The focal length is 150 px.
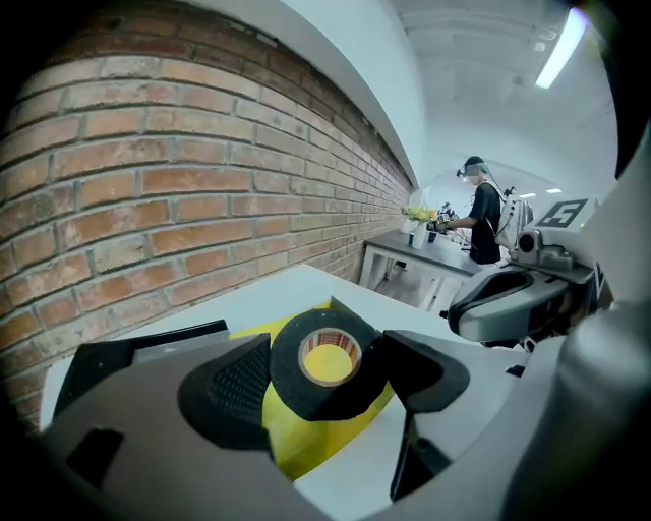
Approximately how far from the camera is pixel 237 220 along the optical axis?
0.33m

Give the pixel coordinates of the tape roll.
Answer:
[304,396]

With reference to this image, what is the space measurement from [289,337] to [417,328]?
326 millimetres

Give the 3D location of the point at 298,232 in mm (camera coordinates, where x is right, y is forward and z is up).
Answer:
(-92, 505, 91)

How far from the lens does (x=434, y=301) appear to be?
1.67 metres

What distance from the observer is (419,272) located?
244.8cm

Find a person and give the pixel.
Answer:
(484, 220)

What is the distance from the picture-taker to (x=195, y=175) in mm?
223

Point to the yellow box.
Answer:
[304, 444]

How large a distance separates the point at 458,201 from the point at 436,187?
1.600ft

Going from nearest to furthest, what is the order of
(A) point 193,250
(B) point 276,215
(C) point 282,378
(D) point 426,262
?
(C) point 282,378 < (A) point 193,250 < (B) point 276,215 < (D) point 426,262

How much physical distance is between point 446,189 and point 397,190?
1852mm

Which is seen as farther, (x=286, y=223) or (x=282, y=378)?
(x=286, y=223)

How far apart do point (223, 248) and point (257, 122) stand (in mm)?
314

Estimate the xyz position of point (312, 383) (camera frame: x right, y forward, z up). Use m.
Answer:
(-0.008, 0.074, -0.071)

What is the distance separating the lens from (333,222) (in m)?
0.66

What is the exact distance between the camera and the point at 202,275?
0.954 feet

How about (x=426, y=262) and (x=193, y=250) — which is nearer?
(x=193, y=250)

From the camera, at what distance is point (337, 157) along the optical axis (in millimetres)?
547

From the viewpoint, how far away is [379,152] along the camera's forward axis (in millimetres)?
852
